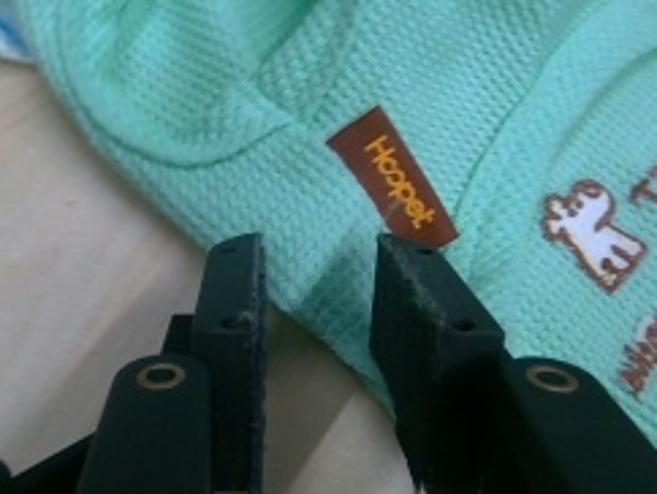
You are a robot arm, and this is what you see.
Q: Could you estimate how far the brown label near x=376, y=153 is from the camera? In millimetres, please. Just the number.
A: 113
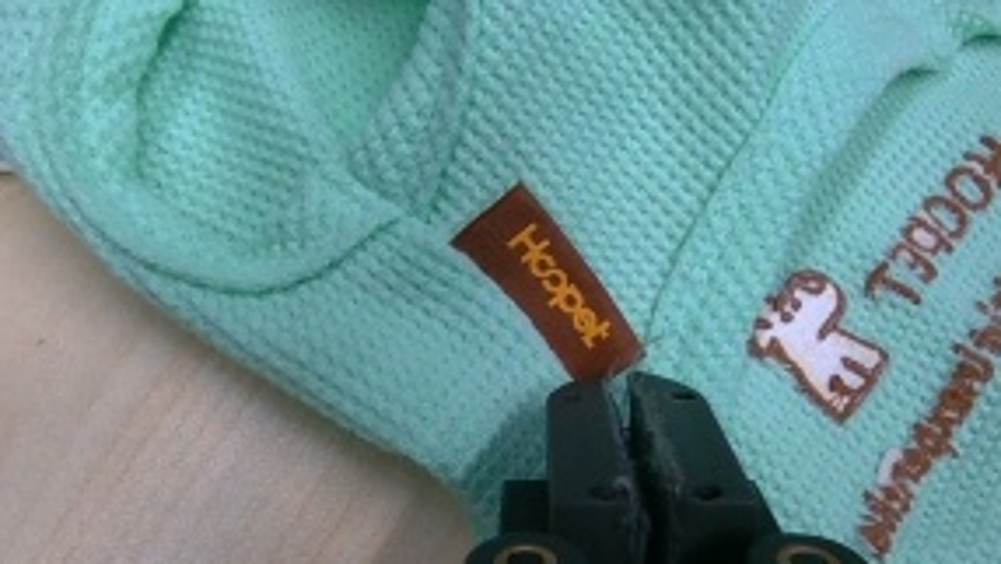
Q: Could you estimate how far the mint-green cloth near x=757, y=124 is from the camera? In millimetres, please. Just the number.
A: 109
